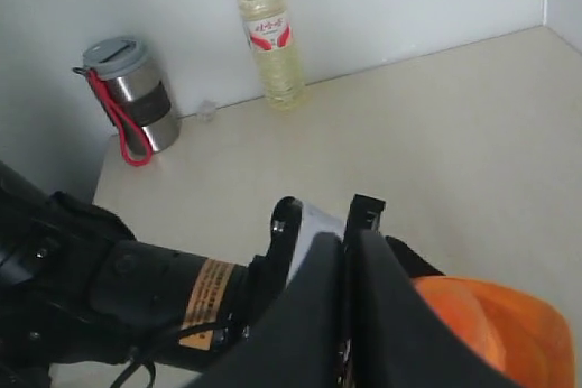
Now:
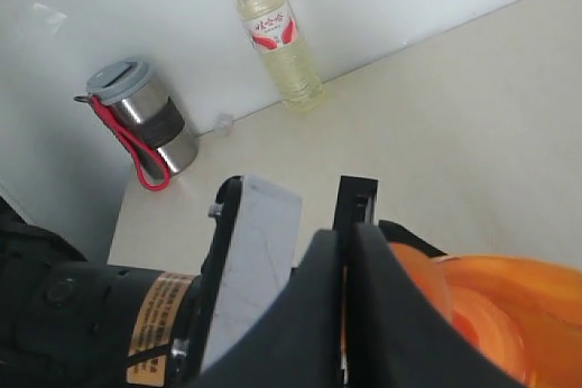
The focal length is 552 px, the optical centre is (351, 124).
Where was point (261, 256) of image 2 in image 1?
hidden
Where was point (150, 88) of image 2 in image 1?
[145, 69]
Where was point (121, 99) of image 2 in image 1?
[117, 76]
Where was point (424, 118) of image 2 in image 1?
[397, 134]
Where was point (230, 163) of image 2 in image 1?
[210, 149]
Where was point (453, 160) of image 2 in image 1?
[421, 178]
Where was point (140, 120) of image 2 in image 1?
[131, 98]
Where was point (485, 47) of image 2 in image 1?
[457, 76]
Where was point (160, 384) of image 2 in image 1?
[206, 348]
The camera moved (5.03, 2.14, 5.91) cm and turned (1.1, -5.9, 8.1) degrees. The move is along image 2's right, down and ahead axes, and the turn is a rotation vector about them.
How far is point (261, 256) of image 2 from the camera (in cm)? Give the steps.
In image 1: hidden, so can't triangulate
Depth by eye: about 19.9 cm
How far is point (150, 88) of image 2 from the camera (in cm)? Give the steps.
In image 1: (145, 69)
Lens distortion: small
With the camera's turn undone = (145, 69) rotated by (-1.1, 5.9, -8.1) degrees = (203, 106)
Shift in x = 203 - 150 = 53 px
Pixels from centre = 203 - 351 = -148 px
Depth = (focal length * move right - pixels from centre * move ahead) / shift = (552 * 5.03 - (-148) * 5.91) / 53 = (2776.56 - (-874.68)) / 53 = 3651.24 / 53 = 68.9 cm
